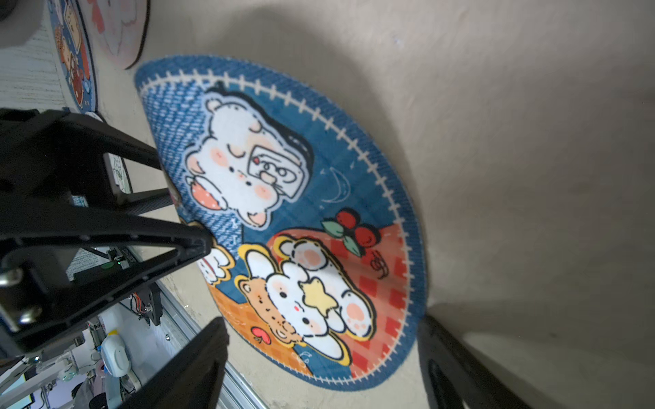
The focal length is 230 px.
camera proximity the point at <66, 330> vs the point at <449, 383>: the point at <449, 383>
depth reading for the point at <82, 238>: 11 cm
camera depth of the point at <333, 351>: 12 cm
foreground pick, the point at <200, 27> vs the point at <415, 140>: the point at <415, 140>
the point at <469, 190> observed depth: 7 cm
